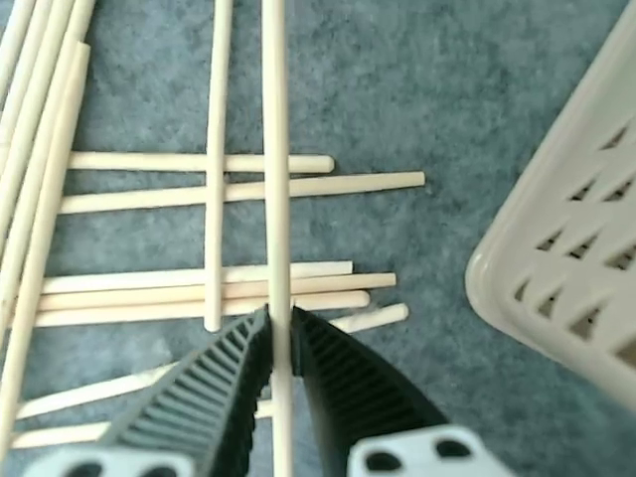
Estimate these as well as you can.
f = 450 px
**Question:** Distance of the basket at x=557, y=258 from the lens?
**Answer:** 113 mm

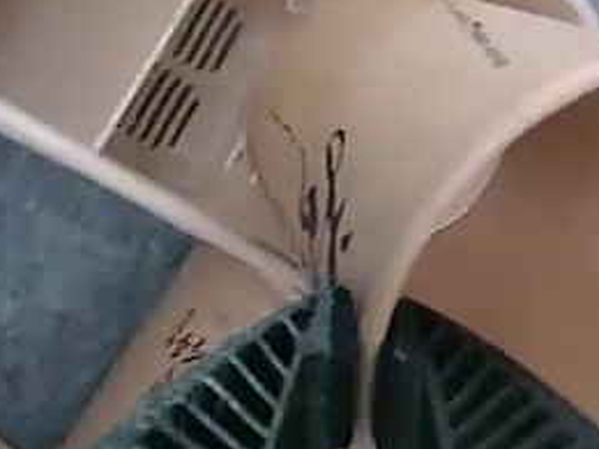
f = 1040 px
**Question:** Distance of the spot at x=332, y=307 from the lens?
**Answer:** 127 mm

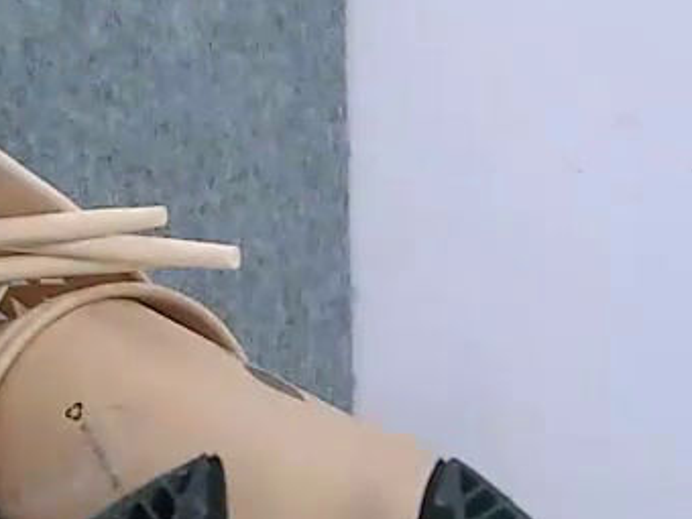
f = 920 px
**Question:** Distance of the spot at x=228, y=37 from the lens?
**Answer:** 446 mm

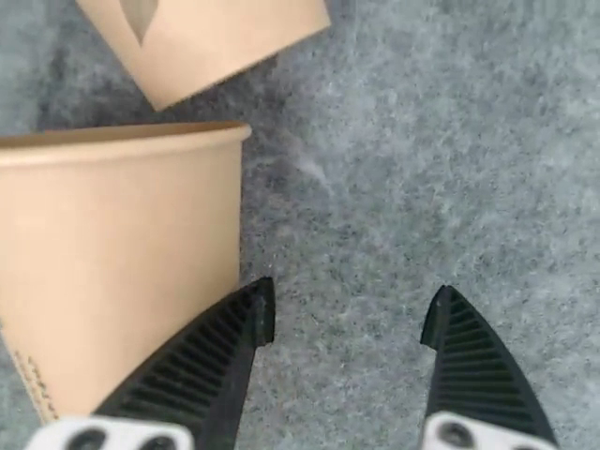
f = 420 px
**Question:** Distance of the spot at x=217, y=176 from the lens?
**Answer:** 100 mm

